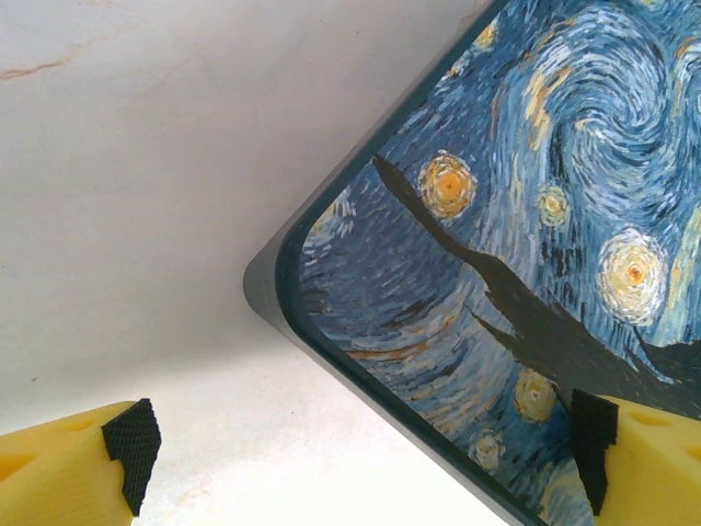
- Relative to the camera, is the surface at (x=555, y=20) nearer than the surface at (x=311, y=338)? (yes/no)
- No
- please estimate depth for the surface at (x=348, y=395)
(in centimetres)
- 15.0 cm.
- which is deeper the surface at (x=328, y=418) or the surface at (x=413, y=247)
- the surface at (x=328, y=418)
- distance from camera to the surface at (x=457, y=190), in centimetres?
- That's 9.0 cm.
